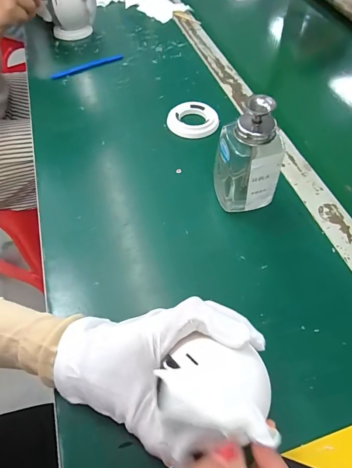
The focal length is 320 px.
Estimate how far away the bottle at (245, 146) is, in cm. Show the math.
Edges: (260, 94), (240, 212)
Actual span ≈ 12.6 cm
Span in pixels = √((260 - 240)² + (212 - 94)²) = 120 px
Distance = focal length · actual span / span in pixels = 320 · 12.6 / 120 = 33.6 cm
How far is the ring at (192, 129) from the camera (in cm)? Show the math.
Edges: (166, 120), (219, 120)
Actual span ≈ 7.6 cm
Span in pixels = 219 - 166 = 53 px
Distance = focal length · actual span / span in pixels = 320 · 7.6 / 53 = 45.9 cm
